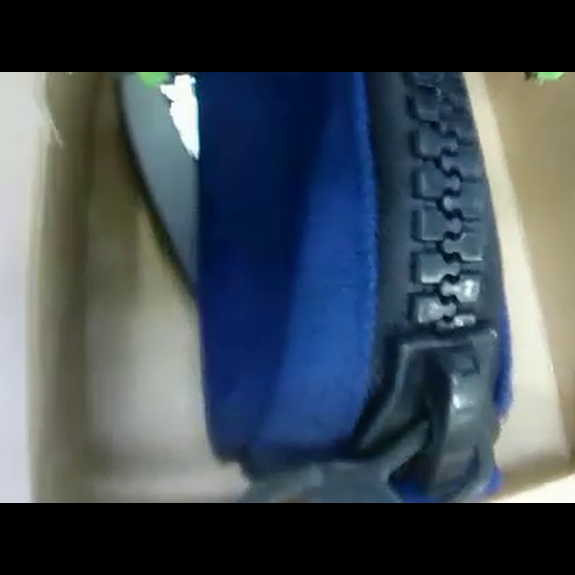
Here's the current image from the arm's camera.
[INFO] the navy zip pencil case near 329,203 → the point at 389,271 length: 1.8 centimeters
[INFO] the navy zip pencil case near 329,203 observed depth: 11.6 centimeters
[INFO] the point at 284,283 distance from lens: 12.1 centimeters
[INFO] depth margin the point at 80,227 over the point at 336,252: 9.1 centimeters
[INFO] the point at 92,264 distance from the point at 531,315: 17.5 centimeters
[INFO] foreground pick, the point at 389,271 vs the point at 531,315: the point at 389,271
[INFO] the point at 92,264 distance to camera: 21.7 centimeters
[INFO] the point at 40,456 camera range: 12.5 centimeters
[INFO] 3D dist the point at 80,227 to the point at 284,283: 11.3 centimeters
